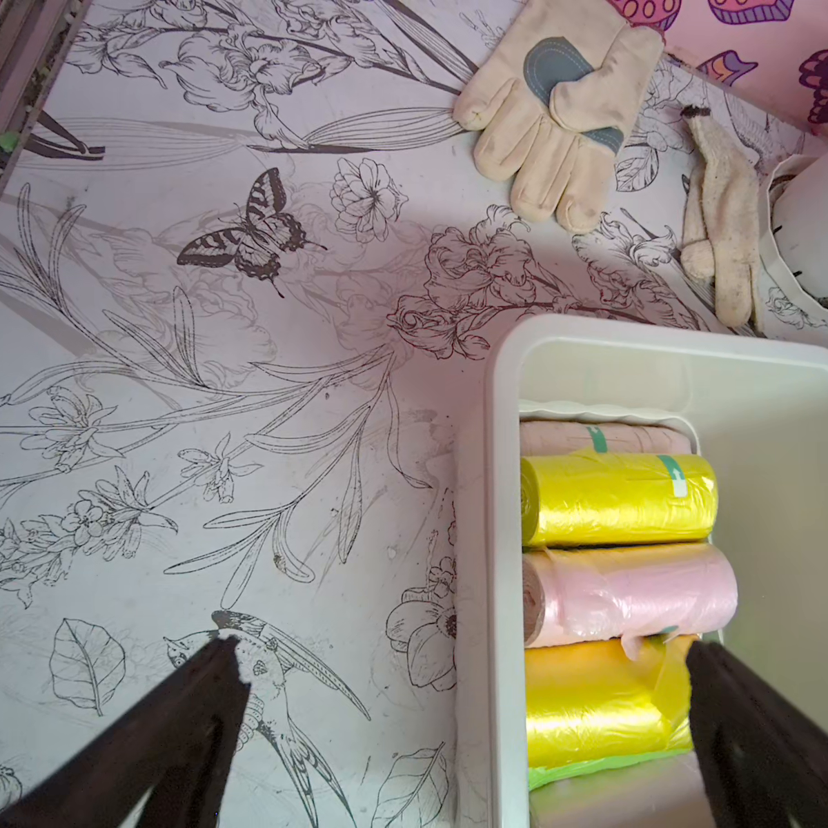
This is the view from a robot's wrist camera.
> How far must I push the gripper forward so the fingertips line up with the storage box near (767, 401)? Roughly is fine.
Roughly 7 inches ahead of the tips.
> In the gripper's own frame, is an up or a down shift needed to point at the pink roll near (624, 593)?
In the end effector's frame, pointing straight at the pink roll near (624, 593) requires the gripper to move down.
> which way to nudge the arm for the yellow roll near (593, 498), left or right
Right, judging by the image.
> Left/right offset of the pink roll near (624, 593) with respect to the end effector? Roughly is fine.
3 inches right, more or less.
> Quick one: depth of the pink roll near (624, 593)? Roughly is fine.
Its depth is about 10 inches.
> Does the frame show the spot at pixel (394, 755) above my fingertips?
No.
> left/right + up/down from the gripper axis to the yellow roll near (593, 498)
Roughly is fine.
The gripper should go 3 inches right and 3 inches down.
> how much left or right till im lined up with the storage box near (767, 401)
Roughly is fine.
Probably 7 inches right.
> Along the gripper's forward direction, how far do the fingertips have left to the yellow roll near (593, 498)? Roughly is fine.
6 inches forward.
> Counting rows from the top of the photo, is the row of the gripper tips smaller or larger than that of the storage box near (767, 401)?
The row number is larger for the gripper tips.
